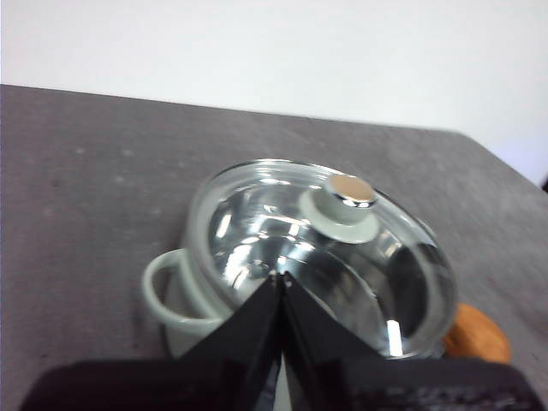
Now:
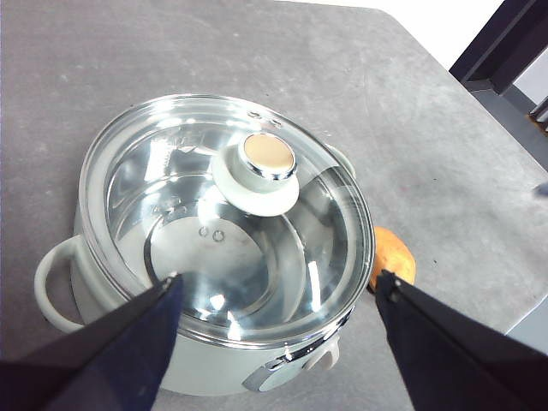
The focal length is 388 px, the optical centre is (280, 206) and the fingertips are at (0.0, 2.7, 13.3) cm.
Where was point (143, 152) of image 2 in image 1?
[243, 204]
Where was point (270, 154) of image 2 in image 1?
[353, 188]
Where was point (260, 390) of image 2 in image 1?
out of view
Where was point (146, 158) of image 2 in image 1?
[244, 211]
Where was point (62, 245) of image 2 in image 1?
[168, 253]
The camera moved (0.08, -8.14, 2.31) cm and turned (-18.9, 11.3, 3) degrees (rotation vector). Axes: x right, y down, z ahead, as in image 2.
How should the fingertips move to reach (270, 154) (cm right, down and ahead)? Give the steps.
Same point in image 1: (353, 188)
Lens distortion: small
Corrected for the turn = (353, 188) rotated by (18.9, -11.3, -3) degrees = (273, 52)
Disparity in y = 52 - 154 = -102 px
Pixels from centre = 52 - 206 = -154 px
Depth = (focal length * move down - pixels from centre * move ahead) / disparity = (388 * (-8.14) - (-154) * 2.31) / (-102) = (-3158.32 - (-355.74)) / (-102) = -2802.58 / (-102) = 27.5 cm
Right of the camera = (x - centre x) * depth / focal length = (270 - 280) * 27.5 / 388 = -0.7 cm
Down from the camera = (y - centre y) * depth / focal length = (154 - 206) * 27.5 / 388 = -3.7 cm
Offset = (right, down, depth) - fingertips = (-0.7, -3.7, 27.5) - (0.0, 2.7, 13.3) = (-0.7, -6.4, 14.2) cm
Between the fingers? no
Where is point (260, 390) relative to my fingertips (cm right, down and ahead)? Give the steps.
Same point in image 1: out of view, so can't triangulate
Depth ~ 29.8 cm
Right of the camera = (x - centre x) * depth / focal length = (260 - 280) * 29.8 / 388 = -1.5 cm
Down from the camera = (y - centre y) * depth / focal length = (390 - 206) * 29.8 / 388 = 14.1 cm
Offset = (right, down, depth) - fingertips = (-1.5, 14.1, 29.8) - (0.0, 2.7, 13.3) = (-1.5, 11.4, 16.5) cm
Between the fingers? no
